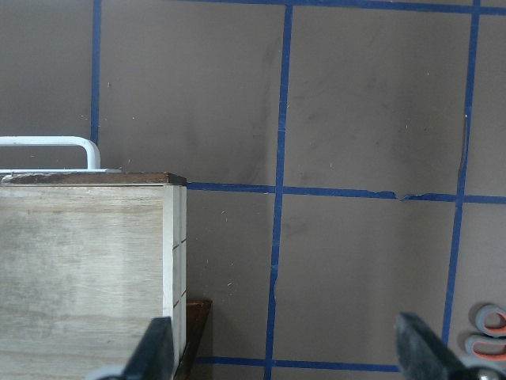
Please estimate the fingertips' distance from the white bar handle near <5, 140>. Tell me briefly. The white bar handle near <5, 140> is located 33.0 cm from the end effector's fingertips.
